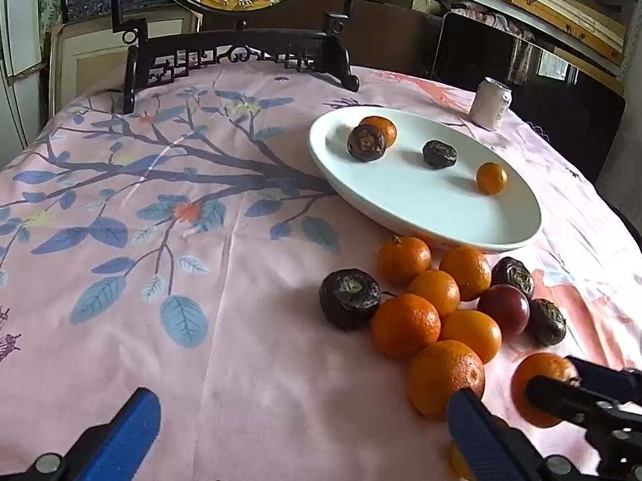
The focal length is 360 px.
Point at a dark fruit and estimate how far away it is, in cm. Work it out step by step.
Location: (348, 293)
Endpoints: (341, 269), (360, 327)
Span in pixels = sqrt((360 - 341)**2 + (327 - 269)**2) = 61 px
Real span ~ 3.9 cm
Distance from the camera = focal length * real span / span in pixels = 360 * 3.9 / 61 = 23.0 cm
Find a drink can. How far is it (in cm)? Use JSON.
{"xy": [493, 97], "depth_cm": 48.1}
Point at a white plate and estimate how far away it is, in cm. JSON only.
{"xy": [409, 197], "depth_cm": 31.7}
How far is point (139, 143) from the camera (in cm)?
35.0
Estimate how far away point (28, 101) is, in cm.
95.0
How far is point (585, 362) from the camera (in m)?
0.157
